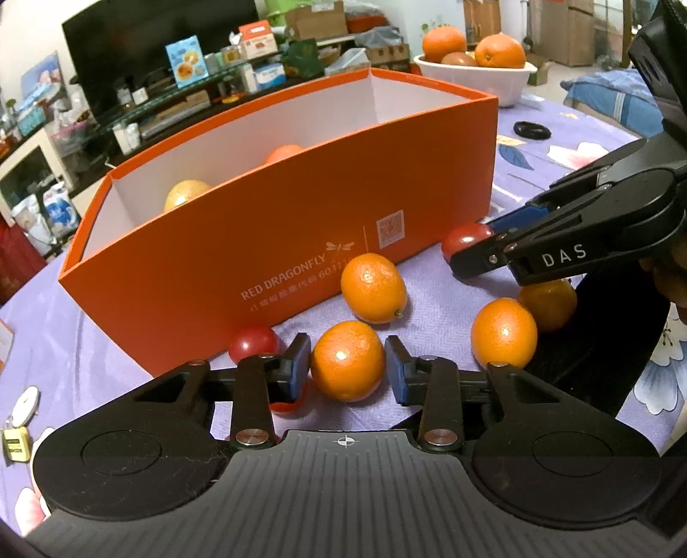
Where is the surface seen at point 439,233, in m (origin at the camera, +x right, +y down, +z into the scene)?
(0.065, -0.026, 0.227)

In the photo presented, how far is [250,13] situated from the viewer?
1.240 metres

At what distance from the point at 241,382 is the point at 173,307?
9.4 centimetres

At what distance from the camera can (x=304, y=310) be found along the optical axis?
0.206m

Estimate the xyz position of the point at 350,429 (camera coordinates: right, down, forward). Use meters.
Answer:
(0.000, 0.081, 0.148)

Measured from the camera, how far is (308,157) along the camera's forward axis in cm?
14.5

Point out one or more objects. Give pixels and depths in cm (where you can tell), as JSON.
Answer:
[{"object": "white disc", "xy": [25, 401]}, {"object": "kumquat", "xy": [347, 359], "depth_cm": 13.6}, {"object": "orange box", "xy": [300, 223], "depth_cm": 16.5}]

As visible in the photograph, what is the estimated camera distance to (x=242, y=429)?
0.064 meters

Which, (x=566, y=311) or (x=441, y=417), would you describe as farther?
(x=566, y=311)

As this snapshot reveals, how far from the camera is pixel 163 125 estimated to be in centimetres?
119.3

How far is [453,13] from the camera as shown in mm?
1507

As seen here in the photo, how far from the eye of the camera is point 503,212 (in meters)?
0.249

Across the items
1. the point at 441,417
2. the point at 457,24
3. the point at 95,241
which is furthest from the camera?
the point at 457,24

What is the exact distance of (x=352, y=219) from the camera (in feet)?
0.590

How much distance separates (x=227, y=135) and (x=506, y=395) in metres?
0.296

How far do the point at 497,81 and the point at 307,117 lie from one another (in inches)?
11.86

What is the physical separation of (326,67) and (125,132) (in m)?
1.066
